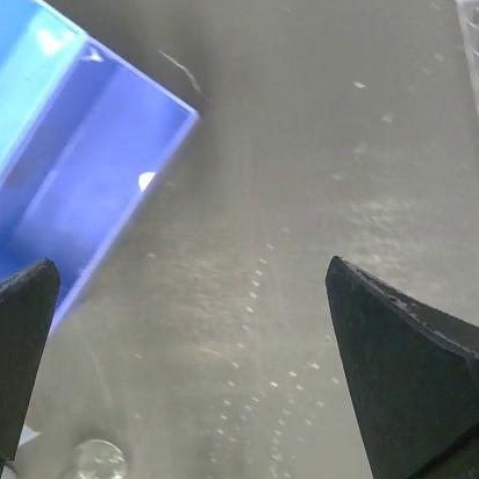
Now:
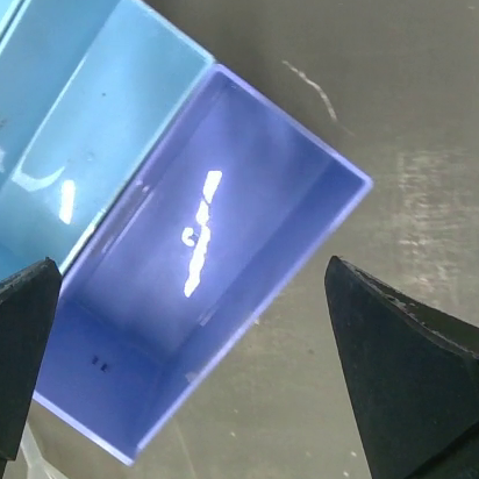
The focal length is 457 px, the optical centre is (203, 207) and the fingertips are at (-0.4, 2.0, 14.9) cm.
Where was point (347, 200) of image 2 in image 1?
[180, 125]
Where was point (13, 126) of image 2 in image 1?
out of view
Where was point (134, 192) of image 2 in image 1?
[34, 137]
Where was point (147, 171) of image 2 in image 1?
[45, 118]
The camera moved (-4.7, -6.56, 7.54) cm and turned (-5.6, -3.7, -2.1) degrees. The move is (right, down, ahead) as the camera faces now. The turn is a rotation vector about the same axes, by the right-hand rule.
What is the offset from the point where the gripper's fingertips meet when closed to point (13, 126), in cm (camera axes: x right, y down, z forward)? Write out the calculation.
Same point in image 1: out of view, so can't triangulate
Depth ≈ 22.8 cm
Right of the camera = (x - centre x) · depth / focal length = (13 - 203) · 22.8 / 457 = -9.5 cm
Down from the camera = (y - centre y) · depth / focal length = (126 - 207) · 22.8 / 457 = -4.0 cm
Offset = (right, down, depth) - fingertips = (-9.5, -4.0, 22.8) - (-0.4, 2.0, 14.9) = (-9.1, -6.0, 7.9) cm
Between the fingers? no
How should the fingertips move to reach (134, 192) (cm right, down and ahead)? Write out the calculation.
Same point in image 1: (34, 137)
Lens distortion: small
With the camera's turn undone = (34, 137) rotated by (5.6, 3.7, 2.1) degrees = (67, 87)
Shift in y = 87 - 192 = -105 px
Pixels from centre = 87 - 207 = -120 px
Depth = (focal length · move down - pixels from centre · move ahead) / shift = (457 · (-6.56) - (-120) · 7.54) / (-105) = (-2997.92 - (-904.8)) / (-105) = -2093.12 / (-105) = 19.9 cm
Right of the camera = (x - centre x) · depth / focal length = (134 - 203) · 19.9 / 457 = -3.0 cm
Down from the camera = (y - centre y) · depth / focal length = (192 - 207) · 19.9 / 457 = -0.7 cm
Offset = (right, down, depth) - fingertips = (-3.0, -0.7, 19.9) - (-0.4, 2.0, 14.9) = (-2.6, -2.7, 5.0) cm
Between the fingers? no
